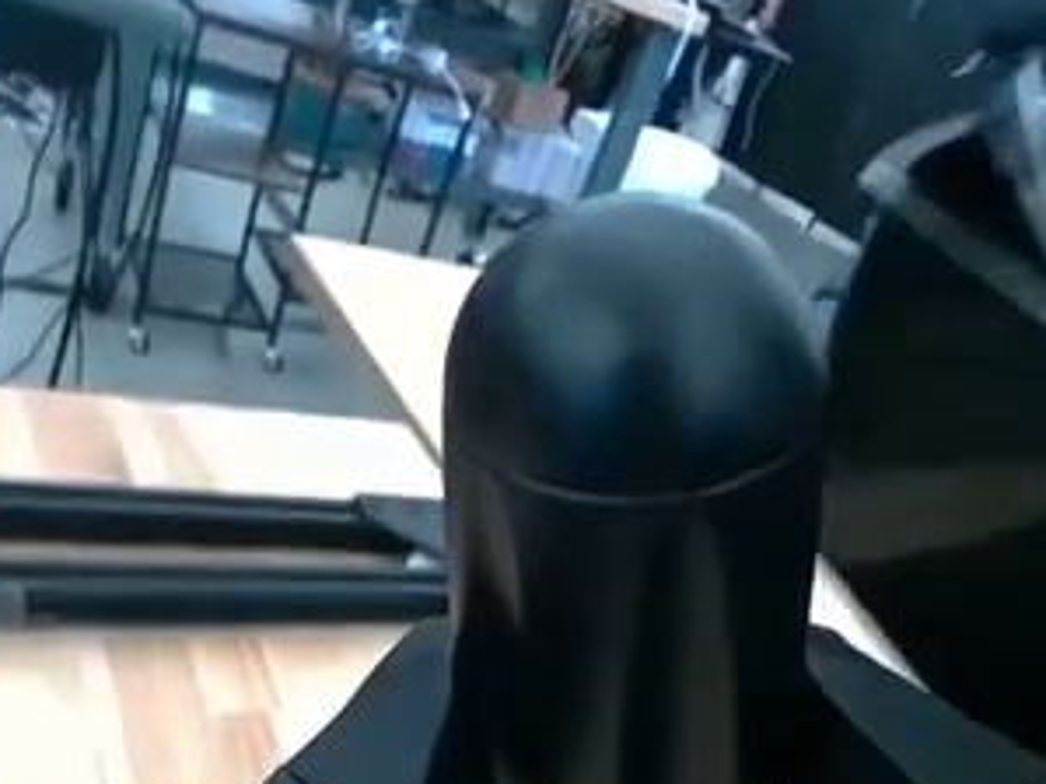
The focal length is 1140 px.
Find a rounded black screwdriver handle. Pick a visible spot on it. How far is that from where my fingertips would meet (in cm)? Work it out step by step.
Where the fingertips would meet: pixel (640, 686), depth ≈ 10.9 cm
Rounded black screwdriver handle: pixel (641, 624), depth ≈ 7.9 cm
Forward = object depth − fingertip depth = 7.9 − 10.9 = -3.0 cm
Right of the fingertips ≈ -0.3 cm
Down from the fingertips ≈ -0.9 cm
Distance = √(forward² + right² + down²) = √((-3.0)² + (-0.3)² + (-0.9)²) = 3.1 cm
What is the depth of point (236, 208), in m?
2.797
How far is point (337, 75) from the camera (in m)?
2.551
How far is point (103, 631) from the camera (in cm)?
45.3
